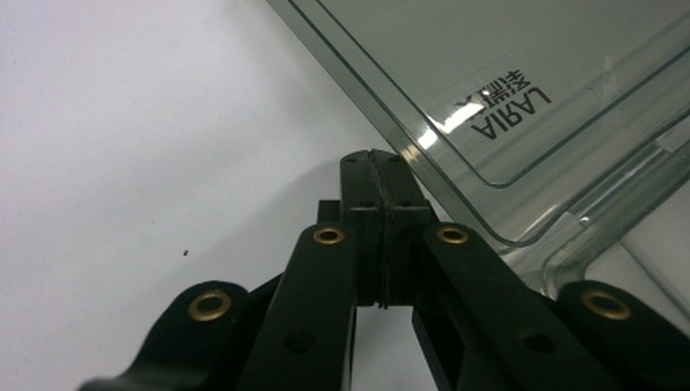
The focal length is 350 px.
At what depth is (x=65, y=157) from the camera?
0.363 feet

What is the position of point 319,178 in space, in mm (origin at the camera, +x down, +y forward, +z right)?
(-6, 114, -8)

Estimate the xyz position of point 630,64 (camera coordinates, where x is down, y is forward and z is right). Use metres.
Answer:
(-0.051, 0.135, 0.110)

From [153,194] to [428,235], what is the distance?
0.276ft

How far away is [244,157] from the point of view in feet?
0.38

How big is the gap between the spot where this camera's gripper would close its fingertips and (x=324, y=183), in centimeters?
1.8

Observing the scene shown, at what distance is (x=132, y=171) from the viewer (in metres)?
0.11

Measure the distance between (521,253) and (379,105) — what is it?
6.5 cm

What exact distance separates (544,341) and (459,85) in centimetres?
9.8

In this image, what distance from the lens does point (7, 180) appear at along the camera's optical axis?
4.21 inches

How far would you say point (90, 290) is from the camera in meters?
0.10

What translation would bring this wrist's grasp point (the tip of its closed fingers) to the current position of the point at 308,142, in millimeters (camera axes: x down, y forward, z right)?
(-20, 7, -22)

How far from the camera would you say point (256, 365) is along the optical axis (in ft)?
0.15

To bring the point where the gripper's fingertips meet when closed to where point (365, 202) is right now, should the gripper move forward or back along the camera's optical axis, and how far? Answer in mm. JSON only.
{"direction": "back", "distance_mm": 26}

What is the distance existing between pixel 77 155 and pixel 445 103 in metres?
0.12

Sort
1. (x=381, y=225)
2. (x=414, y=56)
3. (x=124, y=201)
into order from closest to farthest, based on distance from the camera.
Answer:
(x=381, y=225), (x=124, y=201), (x=414, y=56)

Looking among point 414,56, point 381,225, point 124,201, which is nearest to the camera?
point 381,225

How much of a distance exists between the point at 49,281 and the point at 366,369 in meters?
0.09

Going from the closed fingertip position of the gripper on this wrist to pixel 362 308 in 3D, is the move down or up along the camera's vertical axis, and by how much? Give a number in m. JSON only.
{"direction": "down", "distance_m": 0.029}

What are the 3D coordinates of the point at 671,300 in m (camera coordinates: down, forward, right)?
(0.033, 0.109, 0.101)

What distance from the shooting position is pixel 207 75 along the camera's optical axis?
123 mm

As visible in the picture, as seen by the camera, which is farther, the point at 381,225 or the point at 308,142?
the point at 308,142

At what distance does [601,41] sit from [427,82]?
0.08m

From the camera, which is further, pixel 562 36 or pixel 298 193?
pixel 562 36

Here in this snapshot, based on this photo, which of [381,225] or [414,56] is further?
[414,56]

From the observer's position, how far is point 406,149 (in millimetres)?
109

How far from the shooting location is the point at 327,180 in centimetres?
11.5
